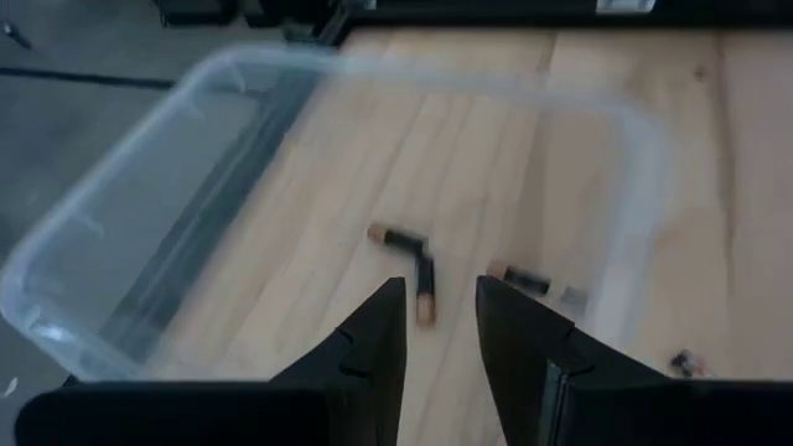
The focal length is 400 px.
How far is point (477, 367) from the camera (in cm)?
26.0
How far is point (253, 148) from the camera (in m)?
0.402
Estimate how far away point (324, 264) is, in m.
0.328
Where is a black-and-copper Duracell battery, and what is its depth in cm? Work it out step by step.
Position in the image: (502, 268)
Endpoints: (488, 266), (547, 288)
Apparent size = √((547 - 488)² + (288 - 266)²) = 63 px
Physical size ≈ 4.3 cm
Depth = focal length × physical size / apparent size = 400 × 4.3 / 63 = 27.3 cm
